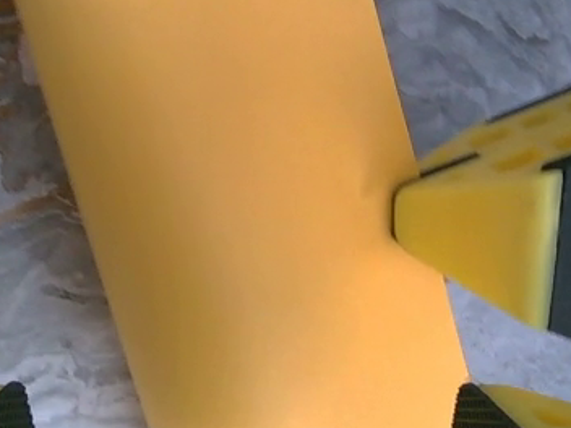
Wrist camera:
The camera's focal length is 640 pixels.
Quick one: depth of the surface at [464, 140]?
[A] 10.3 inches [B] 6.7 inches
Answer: B
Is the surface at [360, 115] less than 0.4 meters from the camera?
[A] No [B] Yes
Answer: B
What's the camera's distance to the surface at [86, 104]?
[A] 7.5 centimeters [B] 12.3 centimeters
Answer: B
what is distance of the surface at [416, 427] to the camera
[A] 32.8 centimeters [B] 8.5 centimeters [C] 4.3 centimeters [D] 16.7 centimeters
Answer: D
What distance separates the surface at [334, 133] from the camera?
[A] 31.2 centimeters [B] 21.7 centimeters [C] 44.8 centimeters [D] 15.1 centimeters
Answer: D
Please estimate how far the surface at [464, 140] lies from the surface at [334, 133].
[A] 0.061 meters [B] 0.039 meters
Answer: B
